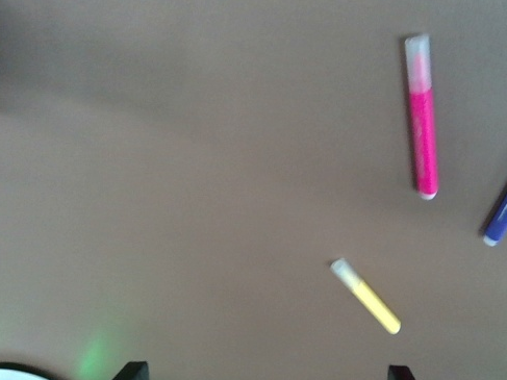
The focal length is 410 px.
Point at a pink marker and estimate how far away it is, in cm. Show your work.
Location: (423, 118)
Edges: (416, 36), (427, 199)
Size in pixels = sqrt((427 - 416)**2 + (199 - 36)**2) = 163 px
True size ~ 13.1 cm
Depth = focal length * true size / size in pixels = 410 * 13.1 / 163 = 33.0 cm
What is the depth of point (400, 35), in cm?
27.2
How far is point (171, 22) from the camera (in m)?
0.266
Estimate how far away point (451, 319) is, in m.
0.474
